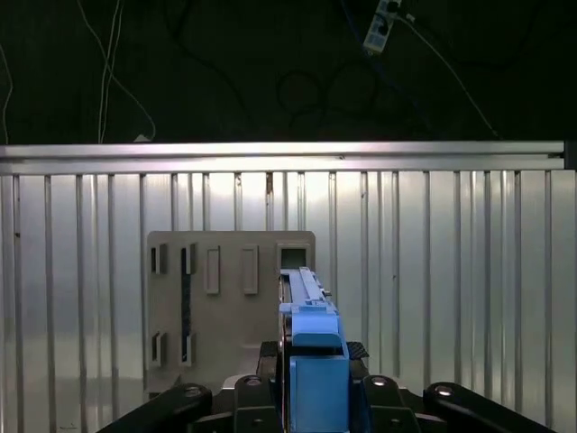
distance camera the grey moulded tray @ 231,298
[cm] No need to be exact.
Somewhere near 44 cm.

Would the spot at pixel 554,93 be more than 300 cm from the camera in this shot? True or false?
false

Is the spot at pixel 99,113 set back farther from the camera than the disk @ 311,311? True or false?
true

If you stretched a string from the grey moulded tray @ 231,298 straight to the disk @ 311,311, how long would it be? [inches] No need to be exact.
Close to 12 in.

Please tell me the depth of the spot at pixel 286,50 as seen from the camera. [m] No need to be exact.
About 1.26 m from the camera.

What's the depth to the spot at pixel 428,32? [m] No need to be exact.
The depth is 1.27 m.

